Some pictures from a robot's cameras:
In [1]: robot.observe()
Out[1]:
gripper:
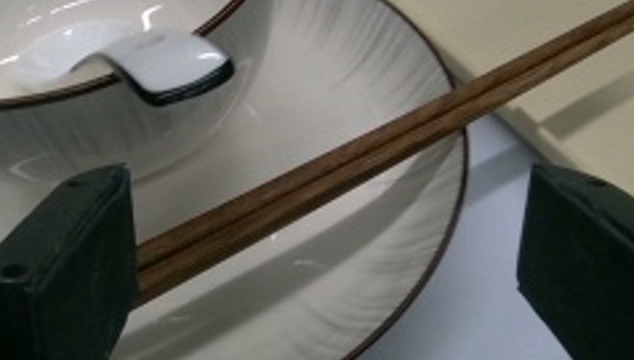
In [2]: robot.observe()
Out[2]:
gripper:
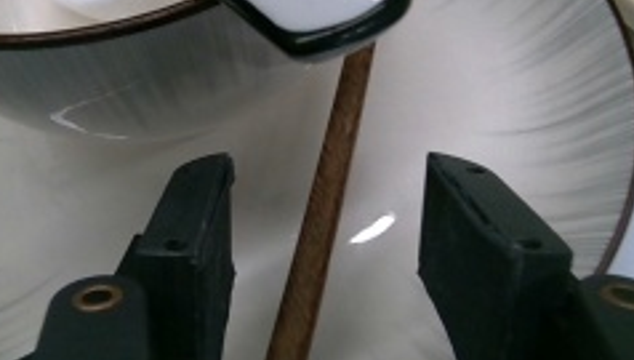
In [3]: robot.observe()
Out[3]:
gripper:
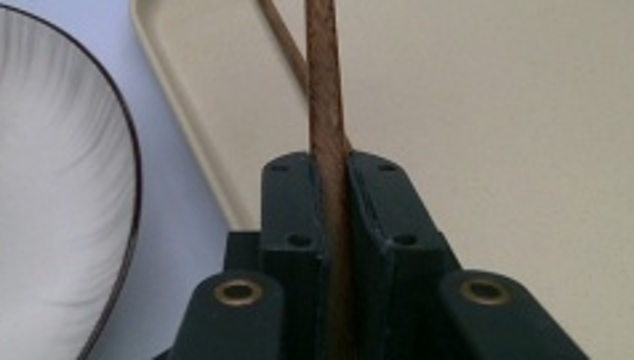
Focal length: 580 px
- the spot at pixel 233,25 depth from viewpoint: 22.4cm
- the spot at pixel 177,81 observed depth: 20.4cm
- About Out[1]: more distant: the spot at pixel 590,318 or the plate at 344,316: The plate at 344,316
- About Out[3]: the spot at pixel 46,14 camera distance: 22.4cm
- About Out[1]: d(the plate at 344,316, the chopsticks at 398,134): 4.9cm
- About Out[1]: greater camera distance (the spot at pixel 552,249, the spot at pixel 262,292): The spot at pixel 262,292
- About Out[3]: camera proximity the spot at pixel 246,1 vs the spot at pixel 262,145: The spot at pixel 262,145
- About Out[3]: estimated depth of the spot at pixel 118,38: 22.0cm
